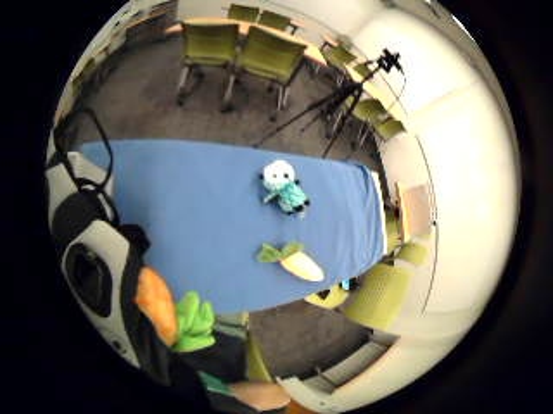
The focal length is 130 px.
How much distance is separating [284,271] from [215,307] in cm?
20.9

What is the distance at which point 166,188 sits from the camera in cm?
24.6

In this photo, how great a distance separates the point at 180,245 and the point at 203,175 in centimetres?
17.9

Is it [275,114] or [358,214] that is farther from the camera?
[275,114]

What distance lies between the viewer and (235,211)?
1.028 feet

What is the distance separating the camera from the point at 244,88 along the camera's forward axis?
1.249 meters

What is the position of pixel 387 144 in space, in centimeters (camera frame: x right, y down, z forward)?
(199.9, -103.1, 186.5)

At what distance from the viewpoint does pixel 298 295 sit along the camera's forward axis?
0.336 m

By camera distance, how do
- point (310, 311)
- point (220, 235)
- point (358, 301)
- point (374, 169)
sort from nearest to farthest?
point (220, 235) < point (358, 301) < point (310, 311) < point (374, 169)

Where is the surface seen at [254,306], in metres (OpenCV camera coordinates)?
(-0.069, 0.287, 0.280)

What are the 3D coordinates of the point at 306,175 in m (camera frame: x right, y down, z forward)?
(0.087, -0.080, 0.427)

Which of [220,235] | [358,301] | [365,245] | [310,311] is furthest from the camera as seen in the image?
[310,311]

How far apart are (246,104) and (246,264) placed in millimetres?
1557

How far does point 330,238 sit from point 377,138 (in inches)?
105.88

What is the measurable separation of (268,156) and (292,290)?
408 mm

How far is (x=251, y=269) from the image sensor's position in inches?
11.81

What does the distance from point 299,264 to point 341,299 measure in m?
0.863

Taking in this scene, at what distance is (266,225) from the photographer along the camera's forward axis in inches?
13.41

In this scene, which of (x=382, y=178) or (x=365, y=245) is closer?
(x=365, y=245)

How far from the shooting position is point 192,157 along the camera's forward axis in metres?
0.286

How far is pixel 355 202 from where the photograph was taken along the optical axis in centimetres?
50.6

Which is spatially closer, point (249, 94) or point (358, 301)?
point (358, 301)

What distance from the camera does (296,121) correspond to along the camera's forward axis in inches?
57.25
